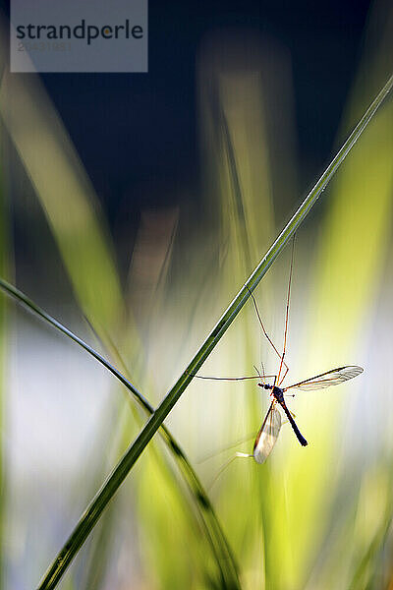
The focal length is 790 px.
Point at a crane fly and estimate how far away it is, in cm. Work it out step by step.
Location: (281, 391)
Endpoints: (263, 462), (293, 240)
Span in the image = √((293 - 263)² + (462 - 240)²) = 224 px
True span ≈ 4.1 cm
Depth = focal length · true span / span in the image = 790 · 4.1 / 224 = 14.5 cm
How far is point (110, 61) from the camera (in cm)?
15.2
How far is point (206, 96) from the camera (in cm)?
15.5
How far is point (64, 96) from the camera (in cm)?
15.3
